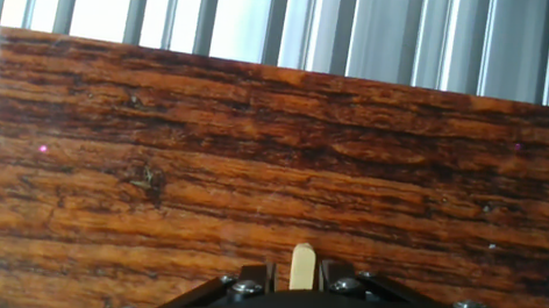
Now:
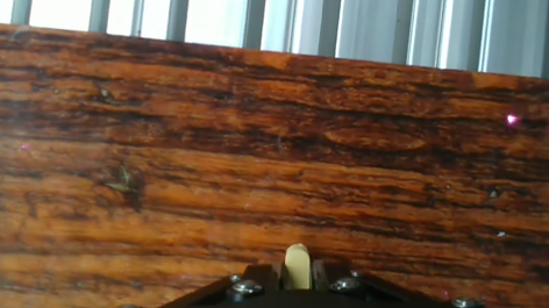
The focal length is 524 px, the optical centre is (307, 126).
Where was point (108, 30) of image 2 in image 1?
[140, 43]
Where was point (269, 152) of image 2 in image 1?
[280, 160]
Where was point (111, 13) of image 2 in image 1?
[144, 27]
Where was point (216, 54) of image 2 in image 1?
[237, 68]
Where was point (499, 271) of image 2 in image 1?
[489, 281]
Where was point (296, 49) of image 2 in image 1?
[309, 67]
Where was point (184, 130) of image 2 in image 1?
[204, 136]
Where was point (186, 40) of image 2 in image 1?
[210, 54]
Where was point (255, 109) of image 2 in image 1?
[269, 120]
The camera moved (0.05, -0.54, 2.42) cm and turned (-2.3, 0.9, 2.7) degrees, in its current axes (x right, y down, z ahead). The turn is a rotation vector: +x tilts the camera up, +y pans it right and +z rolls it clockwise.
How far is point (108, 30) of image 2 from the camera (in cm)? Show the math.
Same point in image 1: (140, 43)
Lens distortion: small
Without the rotation = (140, 43) rotated by (2.3, -0.9, -2.7) degrees = (125, 29)
Parallax in x = 125 - 108 = 17 px
Pixels from centre = 125 - 307 = -182 px
Depth = (focal length * move right - pixels from centre * move ahead) / parallax = (524 * 0.05 - (-182) * 2.42) / 17 = (26.2 - (-440.44)) / 17 = 466.64 / 17 = 27.4 cm
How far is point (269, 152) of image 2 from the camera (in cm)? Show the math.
Same point in image 1: (280, 160)
Lens distortion: small
Without the rotation = (280, 160) rotated by (2.3, -0.9, -2.7) degrees = (273, 140)
Parallax in y = 140 - 152 = -12 px
Pixels from centre = 140 - 126 = 14 px
Depth = (focal length * move down - pixels from centre * move ahead) / parallax = (524 * (-0.54) - 14 * 2.42) / (-12) = (-282.96 - 33.88) / (-12) = -316.84 / (-12) = 26.4 cm
